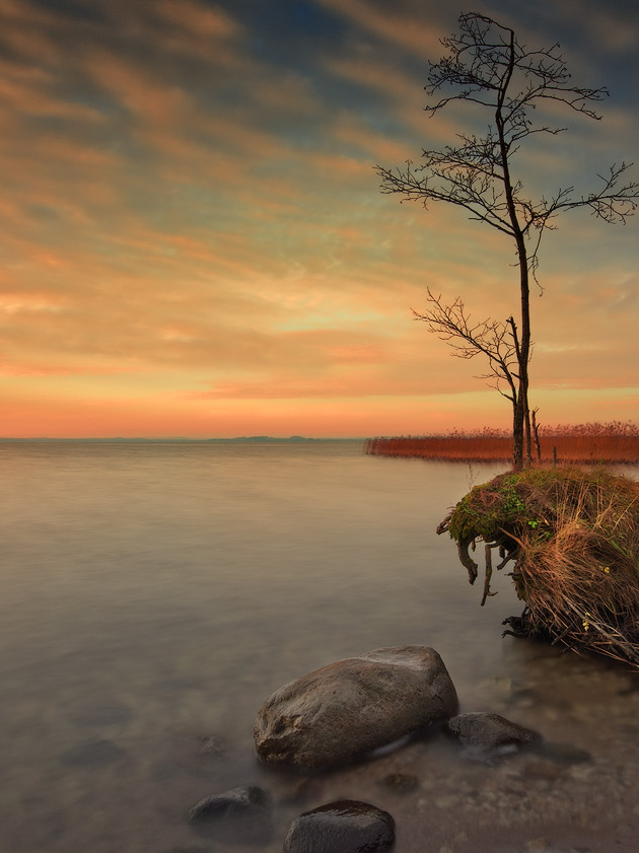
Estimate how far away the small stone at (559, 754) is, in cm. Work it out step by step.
Edges: (535, 748), (591, 758)
Real size ≈ 36.6 cm
Apparent size = sqrt((591 - 535)^2 + (758 - 748)^2) = 57 px
Focal length ≈ 610 px
Distance from the camera = focal length * real size / apparent size = 610 * 36.6 / 57 = 391.7 cm
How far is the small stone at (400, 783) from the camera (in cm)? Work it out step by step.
Edges: (381, 780), (418, 787)
Real size ≈ 22.4 cm
Apparent size = sqrt((418 - 381)^2 + (787 - 780)^2) = 38 px
Distance from the camera = focal length * real size / apparent size = 610 * 22.4 / 38 = 359.6 cm
